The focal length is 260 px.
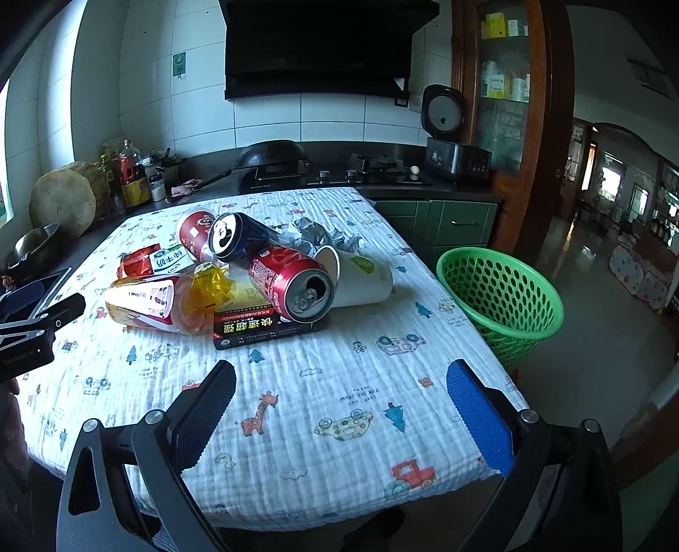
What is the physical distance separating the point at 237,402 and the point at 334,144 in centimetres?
128.5

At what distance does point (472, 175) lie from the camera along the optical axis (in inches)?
39.11

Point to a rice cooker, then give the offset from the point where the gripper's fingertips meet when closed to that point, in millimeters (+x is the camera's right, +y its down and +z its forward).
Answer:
(446, 115), offset (562, -945, 933)

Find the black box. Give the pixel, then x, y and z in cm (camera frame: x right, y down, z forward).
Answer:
(255, 329), at (-8.9, 4.3, 26.7)

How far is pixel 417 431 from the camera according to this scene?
0.647 ft

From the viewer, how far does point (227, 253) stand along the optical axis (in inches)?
11.27

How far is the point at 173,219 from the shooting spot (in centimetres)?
60.6

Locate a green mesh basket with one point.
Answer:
(501, 297)

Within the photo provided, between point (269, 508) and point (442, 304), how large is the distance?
313mm

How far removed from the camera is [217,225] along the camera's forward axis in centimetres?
30.0

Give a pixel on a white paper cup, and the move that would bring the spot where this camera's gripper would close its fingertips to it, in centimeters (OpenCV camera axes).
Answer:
(361, 276), offset (2.4, -5.0, 15.5)

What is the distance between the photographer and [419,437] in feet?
0.63

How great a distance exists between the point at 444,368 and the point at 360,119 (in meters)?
1.31

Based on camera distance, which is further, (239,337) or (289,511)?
(239,337)

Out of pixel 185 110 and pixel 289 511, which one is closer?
pixel 289 511

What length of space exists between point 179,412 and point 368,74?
55.14 inches

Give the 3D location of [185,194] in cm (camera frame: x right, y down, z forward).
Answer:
(-59.8, -36.9, 84.5)

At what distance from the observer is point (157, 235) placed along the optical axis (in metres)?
0.53

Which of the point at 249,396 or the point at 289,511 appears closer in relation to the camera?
the point at 289,511

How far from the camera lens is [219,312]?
0.941 ft

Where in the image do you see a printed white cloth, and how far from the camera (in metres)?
(340, 404), 0.222 metres

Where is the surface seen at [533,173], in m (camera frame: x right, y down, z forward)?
(0.828, -0.489, 0.800)
